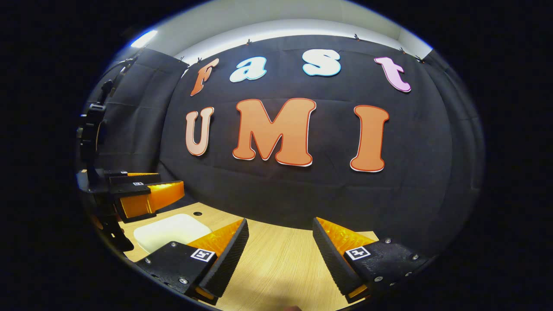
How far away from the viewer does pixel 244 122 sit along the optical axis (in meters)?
0.584

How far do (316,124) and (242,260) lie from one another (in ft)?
2.106

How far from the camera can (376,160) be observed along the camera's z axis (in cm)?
44.6

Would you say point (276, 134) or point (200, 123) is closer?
point (276, 134)

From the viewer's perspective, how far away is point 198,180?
0.709 meters

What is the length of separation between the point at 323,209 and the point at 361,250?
0.532m

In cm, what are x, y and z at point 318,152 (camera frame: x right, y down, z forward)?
(15.1, -3.2, 50.9)

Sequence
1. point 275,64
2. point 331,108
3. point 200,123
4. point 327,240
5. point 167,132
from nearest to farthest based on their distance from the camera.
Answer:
1. point 327,240
2. point 331,108
3. point 275,64
4. point 200,123
5. point 167,132

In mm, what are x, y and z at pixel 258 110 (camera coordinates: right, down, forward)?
(-88, -239, 562)

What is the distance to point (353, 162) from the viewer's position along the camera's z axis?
476mm

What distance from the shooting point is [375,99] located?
41.0 centimetres

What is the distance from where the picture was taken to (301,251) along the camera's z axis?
0.439 meters

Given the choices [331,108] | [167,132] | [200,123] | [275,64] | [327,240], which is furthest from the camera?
[167,132]

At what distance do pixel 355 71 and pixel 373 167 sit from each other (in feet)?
1.544

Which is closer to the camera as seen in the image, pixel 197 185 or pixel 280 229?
pixel 280 229

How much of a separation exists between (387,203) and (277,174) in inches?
20.96

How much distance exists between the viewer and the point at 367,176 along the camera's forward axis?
466 millimetres

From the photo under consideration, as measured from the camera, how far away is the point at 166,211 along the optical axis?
57.1 centimetres

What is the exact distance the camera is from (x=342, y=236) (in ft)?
0.307

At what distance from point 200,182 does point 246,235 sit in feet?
2.343

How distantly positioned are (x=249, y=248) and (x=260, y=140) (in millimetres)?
510

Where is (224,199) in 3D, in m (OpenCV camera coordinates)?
(-0.295, 0.246, 0.682)

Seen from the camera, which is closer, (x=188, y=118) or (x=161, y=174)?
(x=188, y=118)
